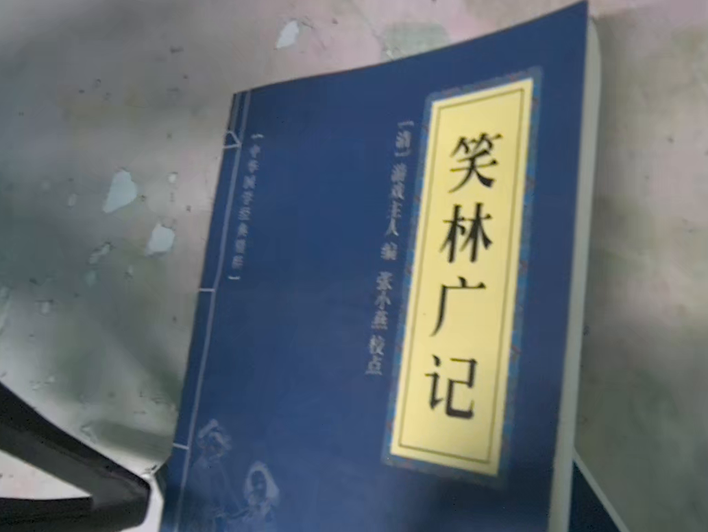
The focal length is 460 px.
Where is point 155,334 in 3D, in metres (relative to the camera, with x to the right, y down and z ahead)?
(-0.077, 0.027, 0.210)

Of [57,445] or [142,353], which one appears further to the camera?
[142,353]

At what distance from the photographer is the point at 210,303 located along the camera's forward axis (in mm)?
182

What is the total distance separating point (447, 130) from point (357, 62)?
0.215 ft

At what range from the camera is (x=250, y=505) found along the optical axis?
0.480 ft

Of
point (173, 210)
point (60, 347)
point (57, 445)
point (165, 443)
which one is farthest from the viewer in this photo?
point (60, 347)

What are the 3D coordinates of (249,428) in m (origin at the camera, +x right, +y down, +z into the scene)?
(-0.031, 0.049, 0.154)

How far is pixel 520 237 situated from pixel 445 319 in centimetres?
2.7

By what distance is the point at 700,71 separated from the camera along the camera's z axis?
0.118 m

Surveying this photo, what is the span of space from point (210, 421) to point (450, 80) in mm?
128

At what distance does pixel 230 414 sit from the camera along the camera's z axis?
0.528 ft

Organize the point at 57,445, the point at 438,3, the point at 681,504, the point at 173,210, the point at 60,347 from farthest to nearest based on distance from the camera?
the point at 60,347
the point at 173,210
the point at 438,3
the point at 57,445
the point at 681,504

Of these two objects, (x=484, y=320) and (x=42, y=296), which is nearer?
(x=484, y=320)

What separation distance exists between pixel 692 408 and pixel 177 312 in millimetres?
187

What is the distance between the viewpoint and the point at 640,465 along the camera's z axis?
105 millimetres

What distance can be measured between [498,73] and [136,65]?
0.185 meters

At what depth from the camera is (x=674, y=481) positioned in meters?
0.100

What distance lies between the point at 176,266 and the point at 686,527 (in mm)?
199

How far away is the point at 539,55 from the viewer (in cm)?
12.0

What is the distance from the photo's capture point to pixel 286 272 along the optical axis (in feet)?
0.527

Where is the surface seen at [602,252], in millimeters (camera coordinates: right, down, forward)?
(71, -4, 122)

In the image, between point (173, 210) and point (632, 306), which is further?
point (173, 210)

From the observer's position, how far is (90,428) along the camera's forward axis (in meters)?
0.219
